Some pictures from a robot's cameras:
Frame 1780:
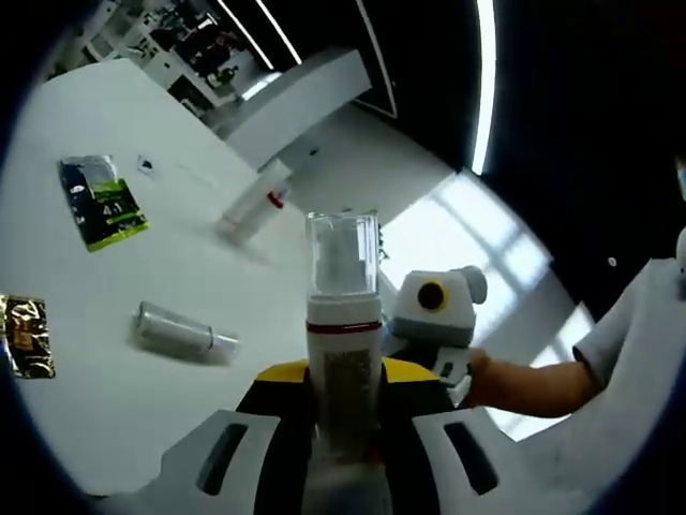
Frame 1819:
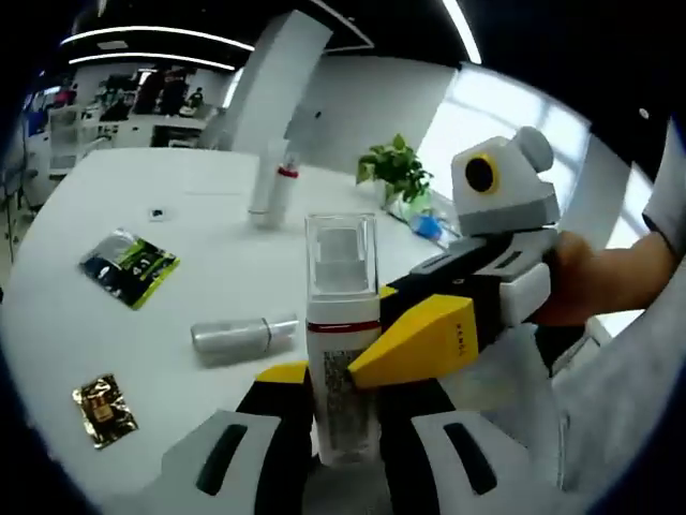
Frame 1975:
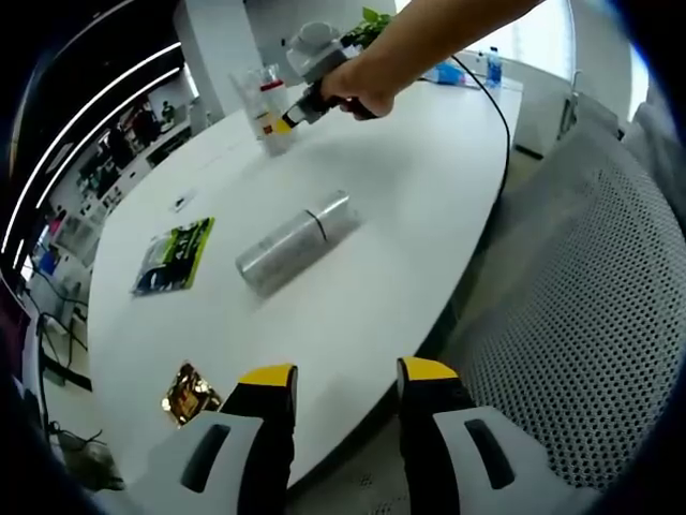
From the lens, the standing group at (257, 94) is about 1 foot away.
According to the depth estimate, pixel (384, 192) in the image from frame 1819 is 3 feet from the camera.
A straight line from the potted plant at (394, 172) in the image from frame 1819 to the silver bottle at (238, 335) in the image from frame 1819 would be 3 feet long.
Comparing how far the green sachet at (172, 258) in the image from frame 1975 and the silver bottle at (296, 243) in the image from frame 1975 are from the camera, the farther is the green sachet.
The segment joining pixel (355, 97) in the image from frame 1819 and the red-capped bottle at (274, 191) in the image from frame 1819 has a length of 9 feet.
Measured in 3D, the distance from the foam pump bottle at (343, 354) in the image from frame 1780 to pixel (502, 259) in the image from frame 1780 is 9 feet.
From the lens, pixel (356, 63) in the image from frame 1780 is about 7 feet away.
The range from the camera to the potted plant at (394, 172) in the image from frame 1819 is 3 feet.
